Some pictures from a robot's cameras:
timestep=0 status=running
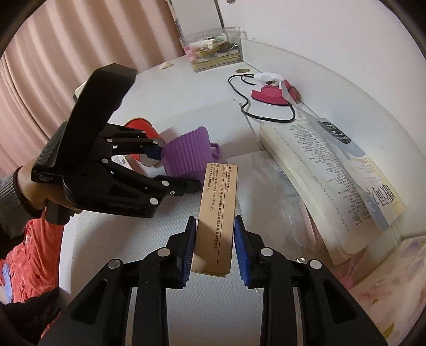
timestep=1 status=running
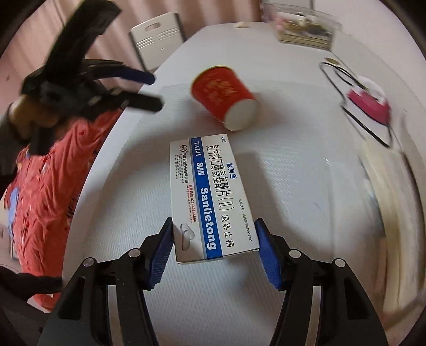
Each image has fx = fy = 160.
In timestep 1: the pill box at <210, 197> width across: 2.2in.
